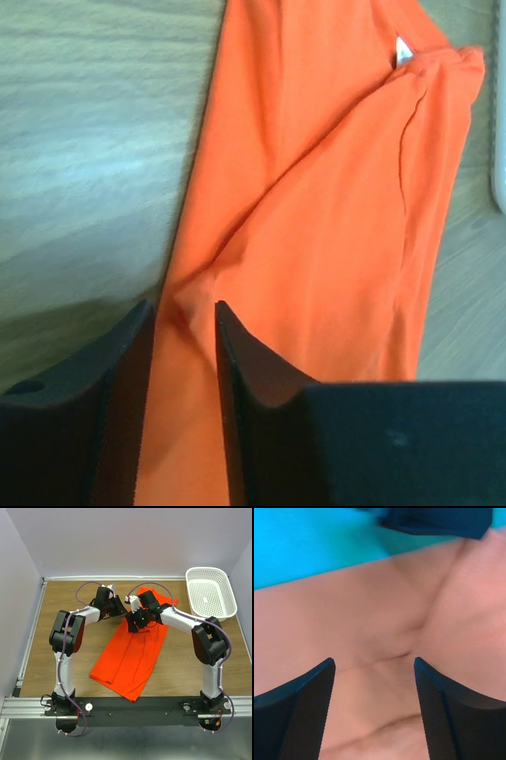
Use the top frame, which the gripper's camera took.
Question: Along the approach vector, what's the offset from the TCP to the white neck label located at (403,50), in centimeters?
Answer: 18.5

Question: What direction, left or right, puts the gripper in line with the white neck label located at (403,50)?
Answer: right

